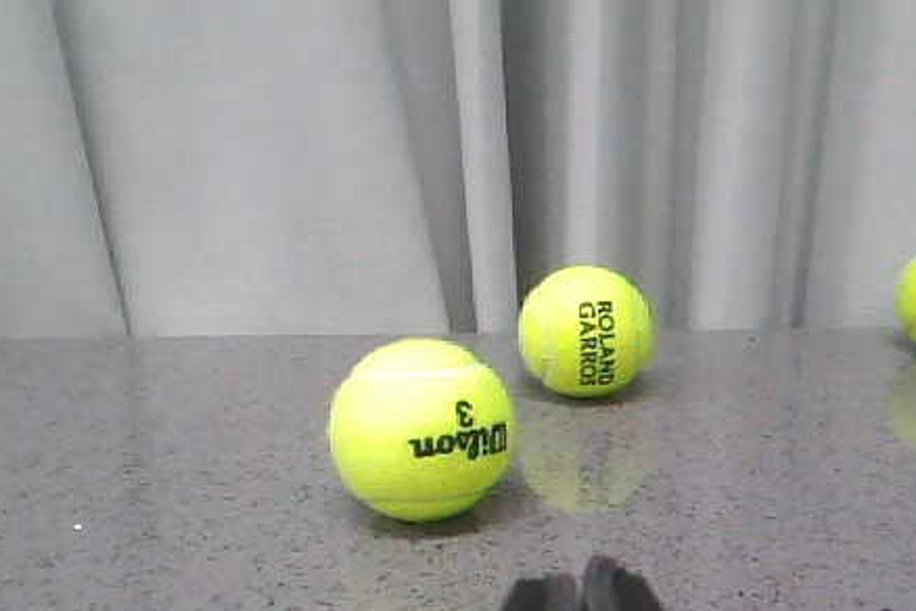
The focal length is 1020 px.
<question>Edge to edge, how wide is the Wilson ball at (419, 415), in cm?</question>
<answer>Probably around 6.6 cm.</answer>
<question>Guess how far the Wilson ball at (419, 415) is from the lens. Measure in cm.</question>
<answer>That's 35.7 cm.</answer>
